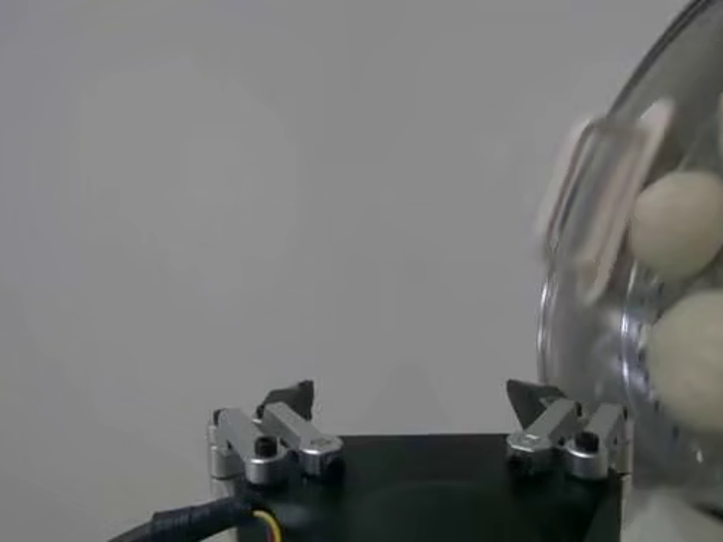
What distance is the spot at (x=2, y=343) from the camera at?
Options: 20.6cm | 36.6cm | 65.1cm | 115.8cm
65.1cm
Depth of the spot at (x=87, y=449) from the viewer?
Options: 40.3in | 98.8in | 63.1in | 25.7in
25.7in
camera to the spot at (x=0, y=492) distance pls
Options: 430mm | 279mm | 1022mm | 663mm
663mm
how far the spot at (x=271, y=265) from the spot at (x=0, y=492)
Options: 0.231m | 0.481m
0.481m
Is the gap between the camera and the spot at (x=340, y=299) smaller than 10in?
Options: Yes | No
No
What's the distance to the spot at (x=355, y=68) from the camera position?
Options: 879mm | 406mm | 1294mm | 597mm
597mm
